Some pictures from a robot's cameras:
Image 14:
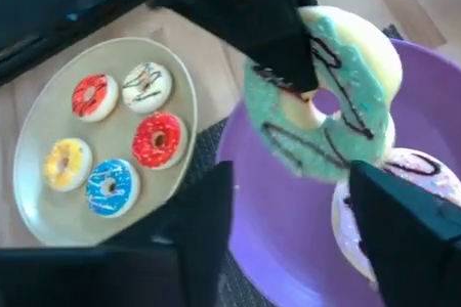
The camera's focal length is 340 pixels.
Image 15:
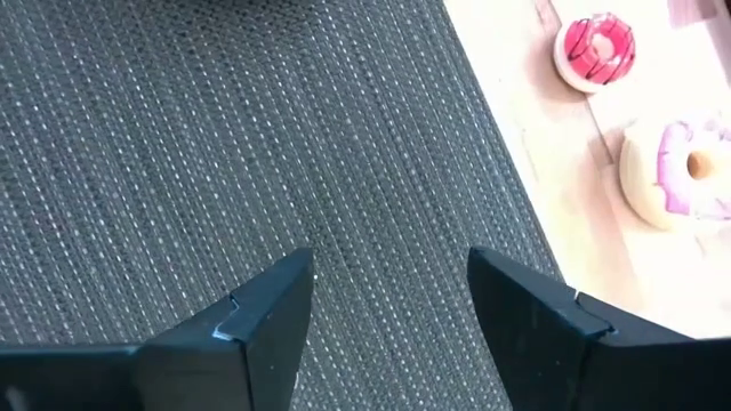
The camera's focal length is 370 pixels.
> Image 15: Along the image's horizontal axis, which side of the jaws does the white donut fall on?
right
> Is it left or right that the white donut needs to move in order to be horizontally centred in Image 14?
left
